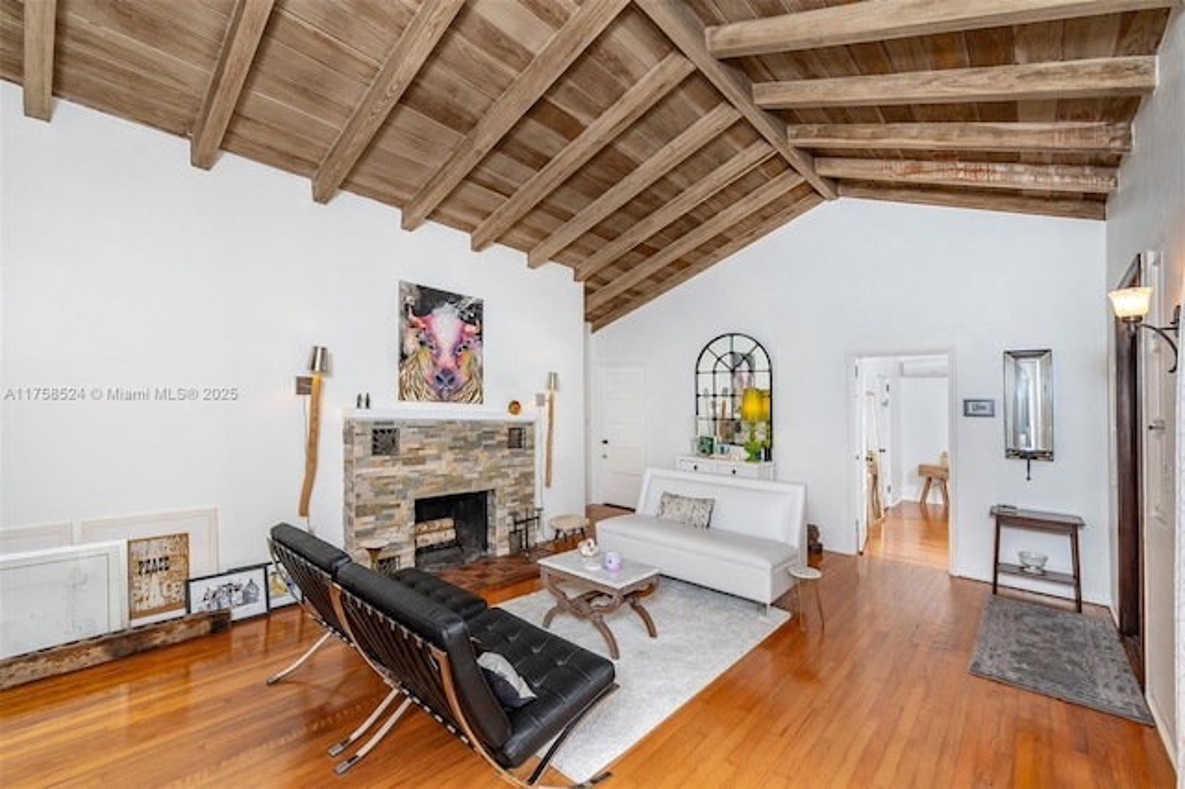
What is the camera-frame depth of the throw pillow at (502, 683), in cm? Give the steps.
Edge pixels: (484, 651), (522, 707)
Physical size across the line of sight ≈ 26.3 cm
Size in pixels = √((522 - 484)² + (707 - 651)²) = 68 px
Focal length ≈ 530 px
Depth = focal length · physical size / size in pixels = 530 · 26.3 / 68 = 205.0 cm
